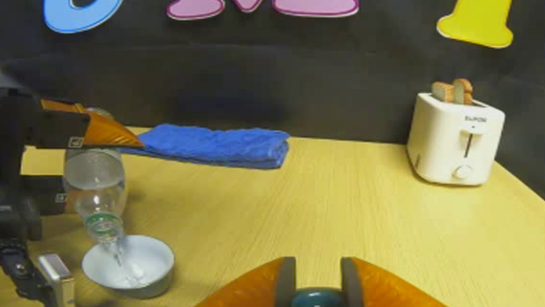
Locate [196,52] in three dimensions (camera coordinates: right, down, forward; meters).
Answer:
(-0.172, -0.246, 0.616)

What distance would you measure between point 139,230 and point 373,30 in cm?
55.3

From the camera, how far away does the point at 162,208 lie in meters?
0.411

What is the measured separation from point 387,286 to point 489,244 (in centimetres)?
29.5

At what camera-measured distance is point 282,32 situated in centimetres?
56.5

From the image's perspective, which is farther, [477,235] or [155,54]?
[155,54]

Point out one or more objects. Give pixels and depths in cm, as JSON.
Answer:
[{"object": "wooden table", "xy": [373, 219], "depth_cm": 37.9}, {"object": "toaster", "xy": [456, 138], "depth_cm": 40.6}, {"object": "folded blue cloth", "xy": [210, 144], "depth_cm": 62.8}]

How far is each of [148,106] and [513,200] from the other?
2.668 feet

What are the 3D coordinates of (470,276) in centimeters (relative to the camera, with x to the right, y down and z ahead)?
(19.9, 14.9, 24.4)

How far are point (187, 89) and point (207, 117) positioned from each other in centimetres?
8.8

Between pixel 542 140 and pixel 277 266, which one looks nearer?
pixel 277 266

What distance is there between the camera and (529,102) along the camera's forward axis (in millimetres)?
481

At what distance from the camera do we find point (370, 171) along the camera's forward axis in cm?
53.5

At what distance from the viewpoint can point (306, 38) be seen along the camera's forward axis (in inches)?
22.27

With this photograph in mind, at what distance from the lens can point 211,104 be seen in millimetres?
679

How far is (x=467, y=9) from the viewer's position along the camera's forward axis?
439 millimetres

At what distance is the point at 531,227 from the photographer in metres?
0.305
